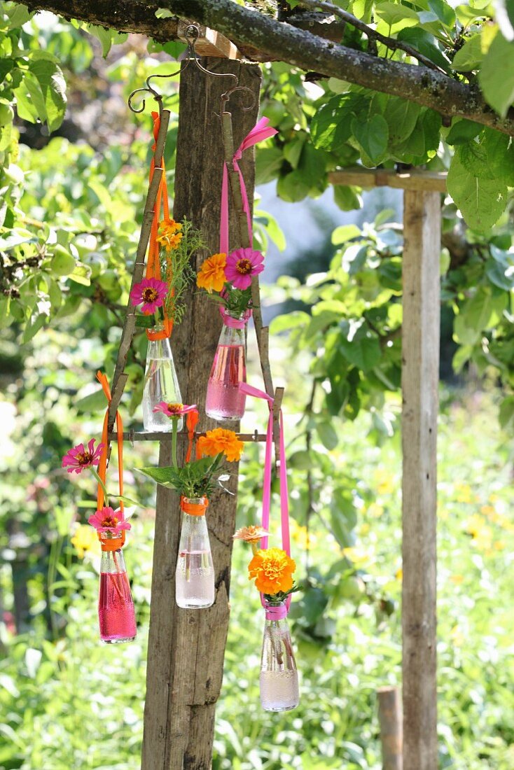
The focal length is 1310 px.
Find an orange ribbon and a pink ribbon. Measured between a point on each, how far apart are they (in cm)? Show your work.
Orange ribbon: at (155, 232), depth: about 193.5 cm
Pink ribbon: at (267, 493), depth: about 193.8 cm
Difference across the image: about 42.0 cm
Depth difference = 193.8 - 193.5 = 0.3 cm
Total distance = sqrt(difference across the image^2 + depth difference^2) = sqrt(42.0^2 + 0.3^2) = 42.0 cm
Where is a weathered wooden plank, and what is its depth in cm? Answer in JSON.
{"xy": [391, 178], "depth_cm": 249.0}
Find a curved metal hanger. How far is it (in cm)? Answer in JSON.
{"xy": [190, 58], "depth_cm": 192.4}
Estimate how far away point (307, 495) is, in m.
2.884
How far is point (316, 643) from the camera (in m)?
2.747
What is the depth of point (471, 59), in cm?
163.5
